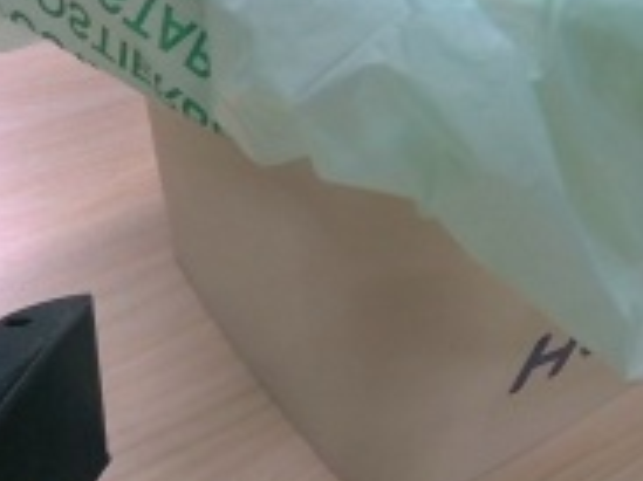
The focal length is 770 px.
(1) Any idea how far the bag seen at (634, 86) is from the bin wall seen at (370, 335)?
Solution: approximately 7.2 centimetres
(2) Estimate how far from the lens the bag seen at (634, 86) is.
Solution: approximately 12.4 centimetres
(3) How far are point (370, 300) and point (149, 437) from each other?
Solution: approximately 9.4 centimetres
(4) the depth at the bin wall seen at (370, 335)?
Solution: approximately 16.4 centimetres
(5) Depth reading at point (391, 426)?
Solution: approximately 18.2 centimetres
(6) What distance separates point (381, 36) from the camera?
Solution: approximately 11.1 centimetres
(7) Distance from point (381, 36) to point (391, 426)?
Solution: approximately 10.3 centimetres
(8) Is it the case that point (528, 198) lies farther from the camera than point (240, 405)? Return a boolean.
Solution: false
